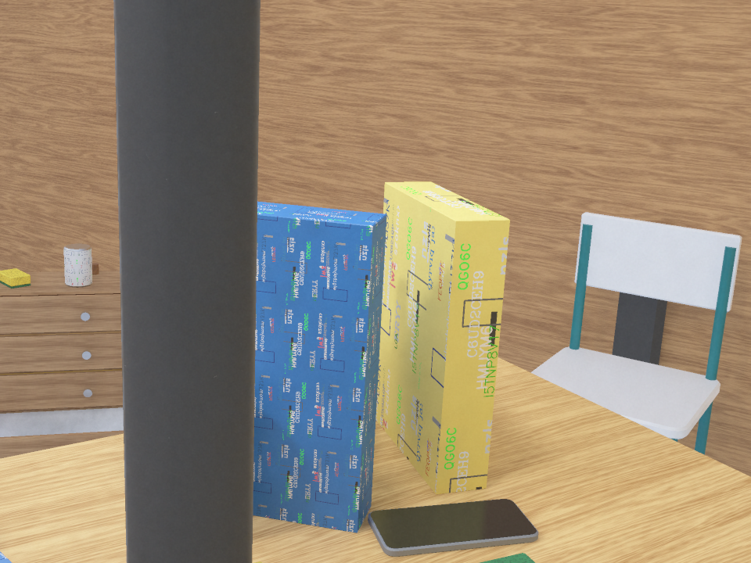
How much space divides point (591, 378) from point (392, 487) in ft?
5.46

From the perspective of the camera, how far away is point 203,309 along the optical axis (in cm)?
43.9

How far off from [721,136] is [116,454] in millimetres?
2132

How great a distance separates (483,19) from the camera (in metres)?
2.96

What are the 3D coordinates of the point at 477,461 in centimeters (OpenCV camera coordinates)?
(10.2, 18.1, 97.8)

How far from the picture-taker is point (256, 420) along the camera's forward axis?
88.9 centimetres

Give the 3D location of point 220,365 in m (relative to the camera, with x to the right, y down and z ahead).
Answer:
(-0.071, 0.039, 0.451)

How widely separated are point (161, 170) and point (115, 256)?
12.129 ft

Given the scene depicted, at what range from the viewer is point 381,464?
40.67 inches

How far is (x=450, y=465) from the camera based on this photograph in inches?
38.15

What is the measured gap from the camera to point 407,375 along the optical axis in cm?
103.4

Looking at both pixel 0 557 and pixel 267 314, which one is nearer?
pixel 0 557

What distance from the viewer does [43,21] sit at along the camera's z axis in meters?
3.92

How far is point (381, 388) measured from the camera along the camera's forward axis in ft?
3.67

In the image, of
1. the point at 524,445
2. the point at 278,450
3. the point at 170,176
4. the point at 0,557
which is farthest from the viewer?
the point at 524,445

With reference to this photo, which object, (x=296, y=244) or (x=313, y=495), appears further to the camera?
(x=313, y=495)
